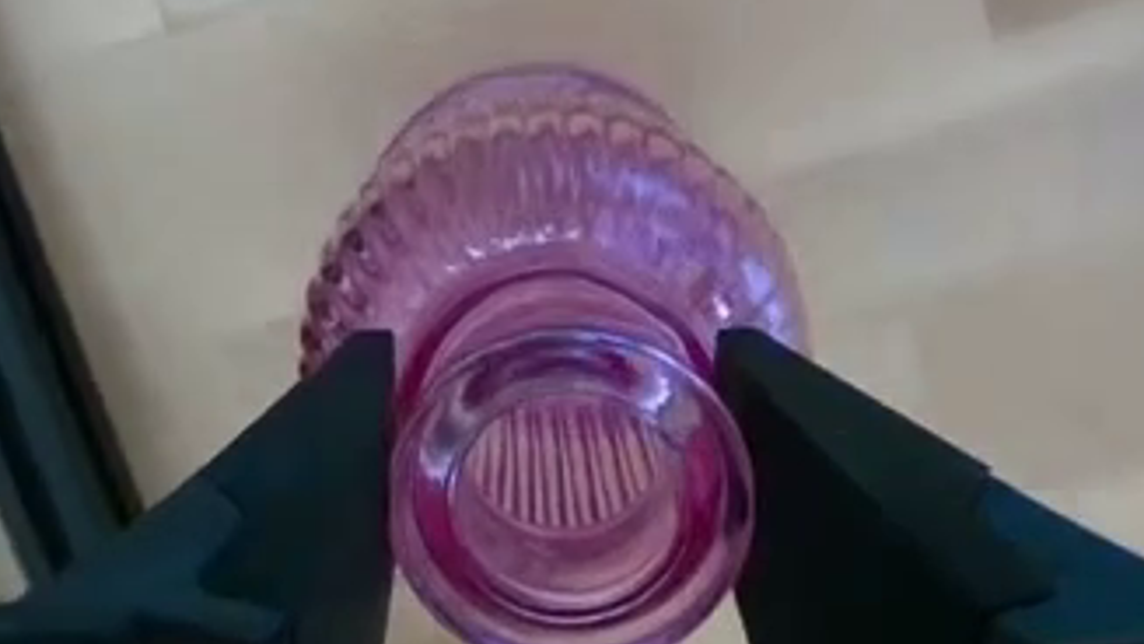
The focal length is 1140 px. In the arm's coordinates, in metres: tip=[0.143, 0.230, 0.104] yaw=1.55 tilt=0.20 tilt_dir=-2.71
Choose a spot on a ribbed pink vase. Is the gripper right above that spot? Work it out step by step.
Ribbed pink vase: at (554, 250)
Spot straight below the gripper: (548, 376)
Error right in the image: about 0.000 m
Error up in the image: about 0.012 m
Image right, in the arm's axes = (cos(yaw), sin(yaw)) = (cos(1.55), sin(1.55)) = (0.021, 1.000)
Image up, in the arm's axes = (-sin(yaw), cos(yaw)) = (-1.000, 0.021)
Move = error right * image right + error up * image up = 0.000 * (0.021, 1.000) + 0.012 * (-1.000, 0.021) = (-0.012, 0.000) m
New position = tip + move = (0.143, 0.230) + (-0.012, 0.000) = (0.131, 0.230) m
Distance to move = sqrt((-0.012)^2 + 0.000^2) = 0.012 m
Lined up (within 0.02 m)? 0.012 < 0.02, so yes
